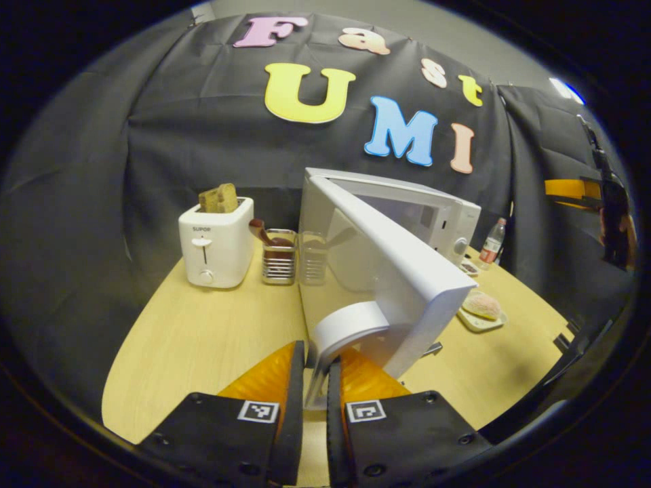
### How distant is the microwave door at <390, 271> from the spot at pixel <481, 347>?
I'd say 43 cm.

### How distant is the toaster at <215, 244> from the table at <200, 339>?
I'd say 20 cm.

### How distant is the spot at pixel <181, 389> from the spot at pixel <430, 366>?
I'd say 40 cm.

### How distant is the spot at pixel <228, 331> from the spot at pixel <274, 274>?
I'd say 19 cm.

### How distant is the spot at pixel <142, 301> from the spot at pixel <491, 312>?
I'd say 124 cm.

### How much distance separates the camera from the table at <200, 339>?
Depth: 29 cm.

